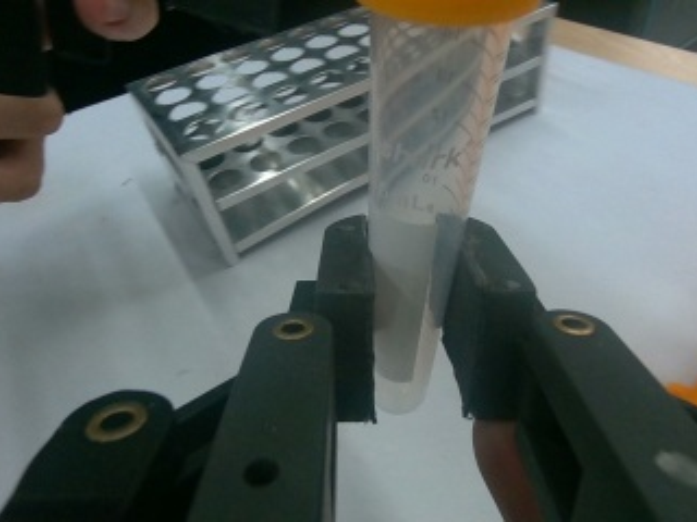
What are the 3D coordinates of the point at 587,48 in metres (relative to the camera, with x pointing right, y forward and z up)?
(0.229, 0.440, 0.204)

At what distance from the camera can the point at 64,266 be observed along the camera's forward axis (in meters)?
0.29

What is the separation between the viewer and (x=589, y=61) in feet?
1.24

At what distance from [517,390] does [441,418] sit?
0.12 metres

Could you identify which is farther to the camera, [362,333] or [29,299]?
[29,299]

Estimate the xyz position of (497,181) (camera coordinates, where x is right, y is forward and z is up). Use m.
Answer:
(0.092, 0.285, 0.049)

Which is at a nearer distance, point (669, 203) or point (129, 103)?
point (669, 203)

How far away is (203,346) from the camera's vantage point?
9.04 inches

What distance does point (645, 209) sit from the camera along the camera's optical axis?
0.25 metres

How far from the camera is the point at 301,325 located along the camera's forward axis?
0.242 ft

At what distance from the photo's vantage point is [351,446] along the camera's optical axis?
185mm

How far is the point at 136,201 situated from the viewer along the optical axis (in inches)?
12.81

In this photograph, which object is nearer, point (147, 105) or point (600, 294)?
point (600, 294)

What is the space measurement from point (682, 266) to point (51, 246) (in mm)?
357

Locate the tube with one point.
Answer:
[417, 205]

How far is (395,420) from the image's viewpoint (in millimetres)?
189

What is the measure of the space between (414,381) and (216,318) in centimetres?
16.2

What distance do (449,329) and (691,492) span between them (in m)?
0.05
